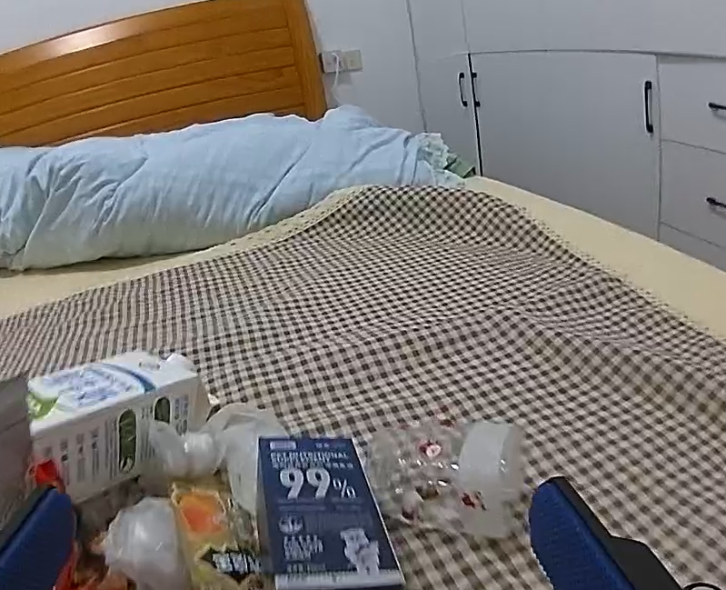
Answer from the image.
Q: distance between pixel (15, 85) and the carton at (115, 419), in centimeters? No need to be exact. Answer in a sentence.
The Euclidean distance from pixel (15, 85) to the carton at (115, 419) measures 190cm.
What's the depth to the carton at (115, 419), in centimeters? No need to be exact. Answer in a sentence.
From where the picture was taken, the carton at (115, 419) is about 36cm away.
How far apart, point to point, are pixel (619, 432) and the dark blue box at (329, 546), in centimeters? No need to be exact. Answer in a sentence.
Going straight from pixel (619, 432) to the dark blue box at (329, 546) covers 26cm.
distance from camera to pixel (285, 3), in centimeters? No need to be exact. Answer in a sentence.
In camera coordinates, pixel (285, 3) has a depth of 191cm.
